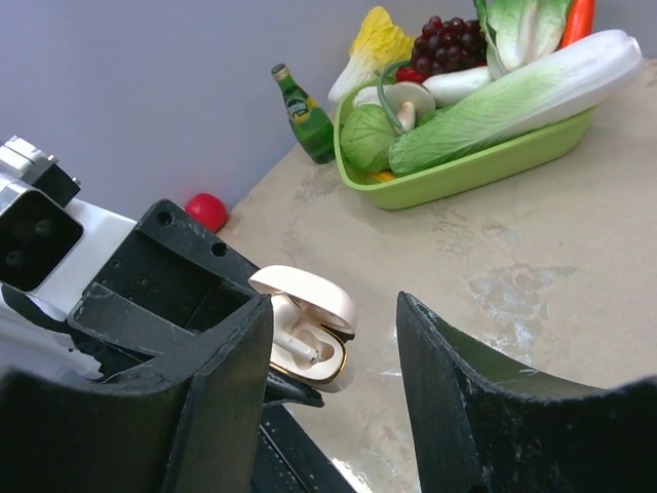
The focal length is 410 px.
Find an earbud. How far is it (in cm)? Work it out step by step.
Pixel: (285, 312)
Edge pixels: (273, 294), (300, 358)
Apparent size = √((300 - 273)² + (358 - 294)²) = 69 px
Physical size ≈ 2.8 cm
Depth = focal length · physical size / apparent size = 410 · 2.8 / 69 = 16.6 cm
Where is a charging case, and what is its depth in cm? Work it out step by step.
Pixel: (326, 307)
Edge pixels: (295, 268), (326, 391)
Apparent size = √((326 - 295)² + (391 - 268)²) = 127 px
Physical size ≈ 5.3 cm
Depth = focal length · physical size / apparent size = 410 · 5.3 / 127 = 17.1 cm
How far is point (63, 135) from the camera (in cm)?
60.5
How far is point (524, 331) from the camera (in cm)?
43.4
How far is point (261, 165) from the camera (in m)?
0.833
